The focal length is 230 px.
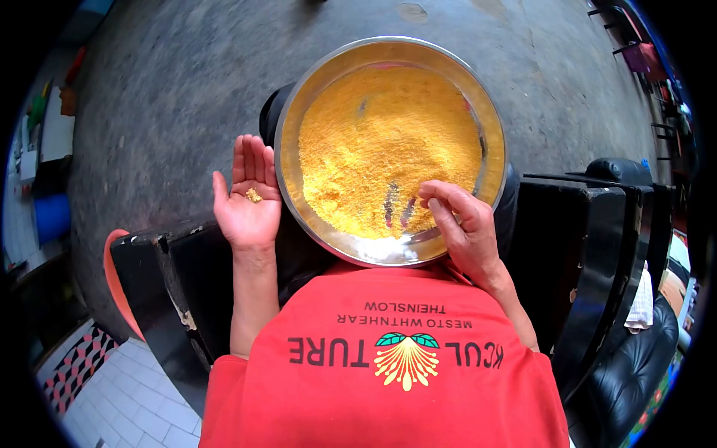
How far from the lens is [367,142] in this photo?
274mm

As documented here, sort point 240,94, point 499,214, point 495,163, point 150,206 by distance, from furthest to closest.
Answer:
point 150,206
point 240,94
point 499,214
point 495,163

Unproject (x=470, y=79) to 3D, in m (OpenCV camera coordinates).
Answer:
(0.144, -0.185, 0.220)

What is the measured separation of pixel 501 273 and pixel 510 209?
0.191m

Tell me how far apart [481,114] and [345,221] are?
0.779 ft

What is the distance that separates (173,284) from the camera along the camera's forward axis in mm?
231

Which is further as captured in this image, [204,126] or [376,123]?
[204,126]

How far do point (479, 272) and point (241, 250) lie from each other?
27.2 cm

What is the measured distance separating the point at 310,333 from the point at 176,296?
0.209 m

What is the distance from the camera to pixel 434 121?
263 mm

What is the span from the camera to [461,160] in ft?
0.907

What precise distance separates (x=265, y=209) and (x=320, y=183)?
0.075 m

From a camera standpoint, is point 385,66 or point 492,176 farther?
point 492,176

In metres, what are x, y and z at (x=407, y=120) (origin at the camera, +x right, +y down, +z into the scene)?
(0.065, -0.134, 0.263)

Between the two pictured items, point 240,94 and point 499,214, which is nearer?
point 499,214

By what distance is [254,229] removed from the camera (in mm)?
252

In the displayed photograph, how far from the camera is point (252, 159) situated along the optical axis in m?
0.243

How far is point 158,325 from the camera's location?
121.7 centimetres

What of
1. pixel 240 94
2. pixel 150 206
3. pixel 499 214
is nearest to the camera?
pixel 499 214

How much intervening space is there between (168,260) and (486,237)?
0.387m

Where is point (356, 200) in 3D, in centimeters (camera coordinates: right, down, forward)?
(0.1, -3.4, 30.3)

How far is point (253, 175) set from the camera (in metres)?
0.257

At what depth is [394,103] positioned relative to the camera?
0.844 feet
